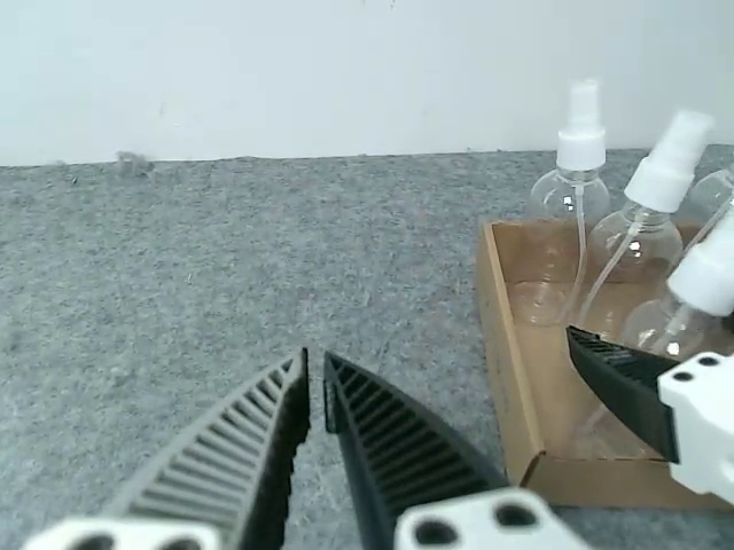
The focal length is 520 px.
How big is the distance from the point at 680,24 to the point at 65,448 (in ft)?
1.718

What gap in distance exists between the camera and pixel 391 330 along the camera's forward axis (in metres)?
0.328

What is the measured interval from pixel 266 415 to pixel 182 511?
2.7 cm

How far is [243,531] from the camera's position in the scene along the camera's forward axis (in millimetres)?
75

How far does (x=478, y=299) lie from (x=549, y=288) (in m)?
0.051

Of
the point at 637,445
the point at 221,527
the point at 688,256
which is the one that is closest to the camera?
the point at 221,527

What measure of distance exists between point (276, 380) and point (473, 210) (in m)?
0.332

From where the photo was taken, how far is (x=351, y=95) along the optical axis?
447 millimetres

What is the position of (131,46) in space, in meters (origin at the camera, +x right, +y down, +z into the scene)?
(-0.187, -0.184, 0.413)

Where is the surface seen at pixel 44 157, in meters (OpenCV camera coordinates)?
(-0.293, -0.109, 0.473)

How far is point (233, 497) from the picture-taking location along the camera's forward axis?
0.265 feet

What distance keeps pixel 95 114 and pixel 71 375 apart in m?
0.252

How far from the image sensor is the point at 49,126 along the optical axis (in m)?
0.454

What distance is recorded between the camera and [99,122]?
0.454m

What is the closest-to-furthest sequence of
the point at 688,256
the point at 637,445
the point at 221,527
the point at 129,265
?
the point at 221,527 → the point at 688,256 → the point at 637,445 → the point at 129,265

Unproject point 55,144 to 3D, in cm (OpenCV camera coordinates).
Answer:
(-27.8, -11.9, 46.5)

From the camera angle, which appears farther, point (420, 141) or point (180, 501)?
point (420, 141)

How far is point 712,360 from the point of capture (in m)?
0.164

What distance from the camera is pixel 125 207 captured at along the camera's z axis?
0.429 m

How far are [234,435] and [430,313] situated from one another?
25.3 cm

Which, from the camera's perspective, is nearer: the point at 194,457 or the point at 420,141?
the point at 194,457

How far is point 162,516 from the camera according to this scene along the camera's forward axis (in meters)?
0.076

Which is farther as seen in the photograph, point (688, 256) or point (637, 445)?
point (637, 445)
